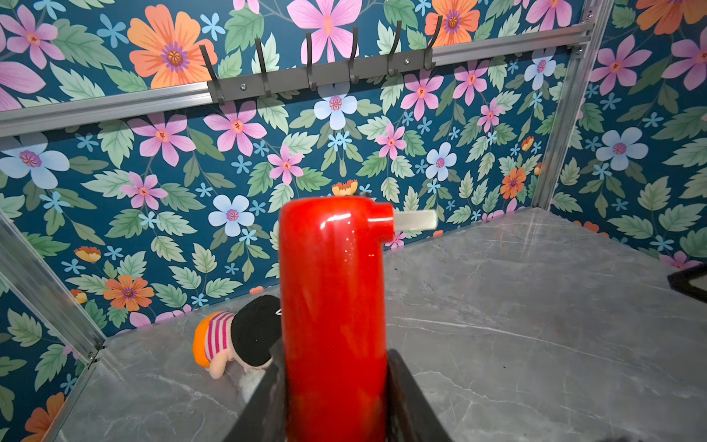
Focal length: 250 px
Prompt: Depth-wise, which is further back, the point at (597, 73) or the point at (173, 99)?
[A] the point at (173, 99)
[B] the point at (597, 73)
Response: [B] the point at (597, 73)

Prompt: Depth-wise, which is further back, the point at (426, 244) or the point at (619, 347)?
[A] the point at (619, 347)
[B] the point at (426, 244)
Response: [B] the point at (426, 244)

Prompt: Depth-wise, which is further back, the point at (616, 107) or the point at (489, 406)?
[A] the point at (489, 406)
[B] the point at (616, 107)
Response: [B] the point at (616, 107)

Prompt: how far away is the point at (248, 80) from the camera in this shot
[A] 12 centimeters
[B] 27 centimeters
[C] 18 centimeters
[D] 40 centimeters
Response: [D] 40 centimeters

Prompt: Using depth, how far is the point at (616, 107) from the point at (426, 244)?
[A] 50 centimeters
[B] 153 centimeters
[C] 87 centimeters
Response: [A] 50 centimeters

